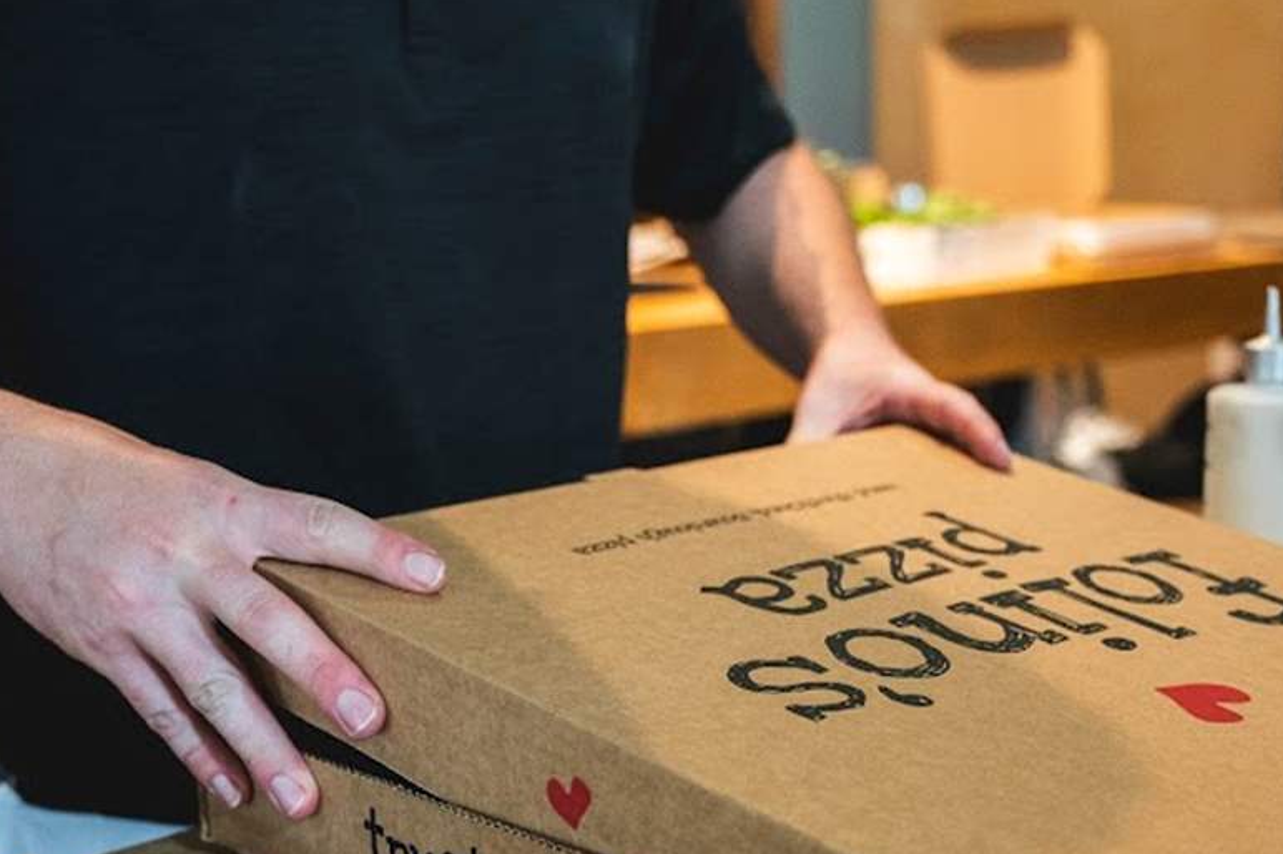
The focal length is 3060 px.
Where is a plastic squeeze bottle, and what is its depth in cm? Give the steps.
Position in the image: (1268, 444)
Opposite edges: (1268, 289), (1275, 542)
Span in pixels = √((1275 - 1268)² + (542 - 289)²) = 253 px
Physical span ≈ 17.0 cm
Distance = focal length · physical span / span in pixels = 3060 · 17.0 / 253 = 205.6 cm
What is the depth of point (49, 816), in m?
2.098
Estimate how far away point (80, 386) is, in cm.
201.0
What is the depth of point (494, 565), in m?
1.617
